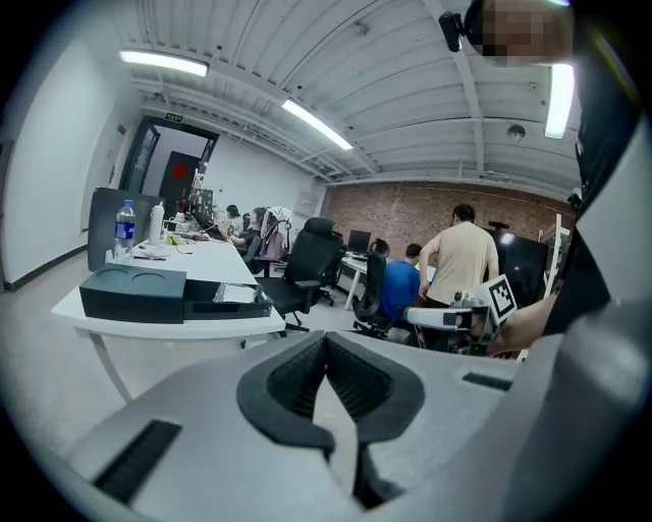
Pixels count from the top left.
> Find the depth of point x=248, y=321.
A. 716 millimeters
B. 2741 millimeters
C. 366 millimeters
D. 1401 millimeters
C
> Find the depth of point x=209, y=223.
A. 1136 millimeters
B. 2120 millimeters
A
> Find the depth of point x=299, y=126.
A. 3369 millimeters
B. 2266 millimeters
B
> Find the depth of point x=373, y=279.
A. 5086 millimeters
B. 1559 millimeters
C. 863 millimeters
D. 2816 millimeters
B
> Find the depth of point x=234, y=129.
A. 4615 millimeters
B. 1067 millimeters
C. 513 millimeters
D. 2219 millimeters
D
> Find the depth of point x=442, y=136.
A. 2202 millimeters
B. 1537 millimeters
B
